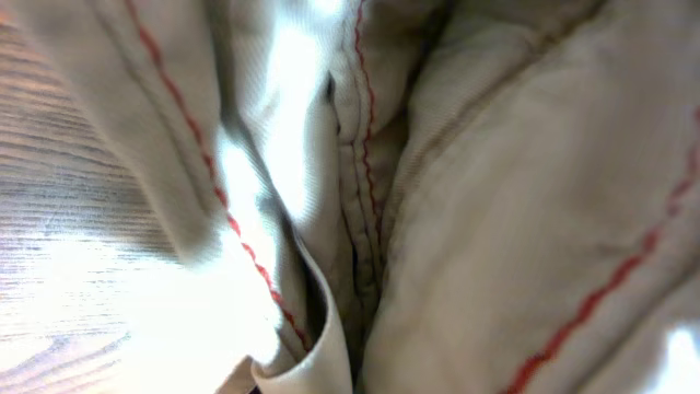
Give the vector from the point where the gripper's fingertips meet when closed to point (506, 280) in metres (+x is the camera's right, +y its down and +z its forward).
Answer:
(0.059, -0.003, 0.036)

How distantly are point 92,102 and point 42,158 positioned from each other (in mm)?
32

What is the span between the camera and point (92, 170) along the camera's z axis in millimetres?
155

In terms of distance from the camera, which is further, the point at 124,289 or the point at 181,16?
the point at 124,289

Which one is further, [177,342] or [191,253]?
[177,342]

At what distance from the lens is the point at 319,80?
16.0 centimetres

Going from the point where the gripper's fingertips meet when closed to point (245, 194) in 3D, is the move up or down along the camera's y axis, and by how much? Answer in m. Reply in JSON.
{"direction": "up", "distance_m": 0.036}

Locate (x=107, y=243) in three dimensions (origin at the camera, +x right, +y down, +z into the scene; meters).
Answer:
(-0.119, 0.022, 0.172)

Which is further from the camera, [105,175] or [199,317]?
[199,317]

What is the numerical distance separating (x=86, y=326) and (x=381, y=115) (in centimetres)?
19.1

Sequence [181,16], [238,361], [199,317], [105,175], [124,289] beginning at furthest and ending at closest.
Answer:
[238,361], [199,317], [124,289], [105,175], [181,16]

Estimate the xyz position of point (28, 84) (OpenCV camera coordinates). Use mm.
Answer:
(-122, -43, 133)

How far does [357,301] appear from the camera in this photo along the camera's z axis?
0.207 m

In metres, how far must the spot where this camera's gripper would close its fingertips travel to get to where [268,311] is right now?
0.082

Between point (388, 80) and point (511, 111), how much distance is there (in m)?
0.060

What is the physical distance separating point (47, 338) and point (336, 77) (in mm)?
198

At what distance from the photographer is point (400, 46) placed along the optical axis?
0.175 meters

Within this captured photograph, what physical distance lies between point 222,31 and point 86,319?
16.3cm

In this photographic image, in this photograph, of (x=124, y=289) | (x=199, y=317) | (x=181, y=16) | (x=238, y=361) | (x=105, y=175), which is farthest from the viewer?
(x=238, y=361)

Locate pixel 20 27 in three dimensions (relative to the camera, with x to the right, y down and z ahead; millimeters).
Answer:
(-117, -60, 125)

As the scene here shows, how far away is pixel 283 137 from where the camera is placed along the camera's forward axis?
0.159 m

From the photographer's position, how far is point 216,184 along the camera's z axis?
158 millimetres

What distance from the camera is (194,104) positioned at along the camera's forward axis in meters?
0.148

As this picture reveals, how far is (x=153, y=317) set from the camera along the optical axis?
202 mm

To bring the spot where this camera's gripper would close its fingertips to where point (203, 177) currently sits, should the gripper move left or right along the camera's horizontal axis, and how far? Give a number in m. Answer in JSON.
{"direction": "left", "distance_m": 0.064}

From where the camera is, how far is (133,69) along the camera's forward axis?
140mm

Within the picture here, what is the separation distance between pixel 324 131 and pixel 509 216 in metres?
0.088
